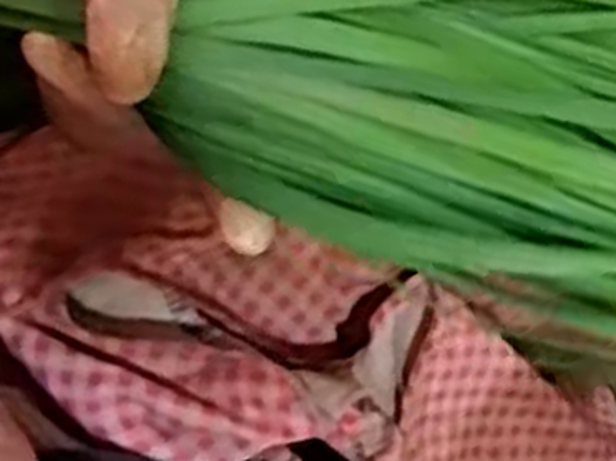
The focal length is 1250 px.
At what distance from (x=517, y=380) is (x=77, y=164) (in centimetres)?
19.9

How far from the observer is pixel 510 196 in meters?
0.328

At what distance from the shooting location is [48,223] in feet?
1.403

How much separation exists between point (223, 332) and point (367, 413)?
5.4 centimetres

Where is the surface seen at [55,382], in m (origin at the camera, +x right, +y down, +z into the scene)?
(-0.077, 0.047, 0.412)

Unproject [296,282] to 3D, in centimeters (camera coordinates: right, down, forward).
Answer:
(-0.3, 1.9, 45.9)

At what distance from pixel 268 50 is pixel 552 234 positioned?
93mm

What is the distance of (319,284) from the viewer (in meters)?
0.462

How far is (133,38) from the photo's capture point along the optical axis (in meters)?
0.354

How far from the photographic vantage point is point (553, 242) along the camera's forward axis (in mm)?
327

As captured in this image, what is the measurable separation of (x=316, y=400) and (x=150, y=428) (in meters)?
0.054

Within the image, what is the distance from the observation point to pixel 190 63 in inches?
14.08

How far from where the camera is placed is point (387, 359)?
0.479m

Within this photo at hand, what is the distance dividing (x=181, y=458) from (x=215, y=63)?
136 millimetres

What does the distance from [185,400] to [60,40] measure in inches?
4.83

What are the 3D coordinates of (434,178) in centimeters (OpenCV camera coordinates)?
(3.4, -1.4, 33.4)

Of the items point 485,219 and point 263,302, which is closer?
point 485,219

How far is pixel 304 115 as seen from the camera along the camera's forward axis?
1.124 feet

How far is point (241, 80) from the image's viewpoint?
1.146ft
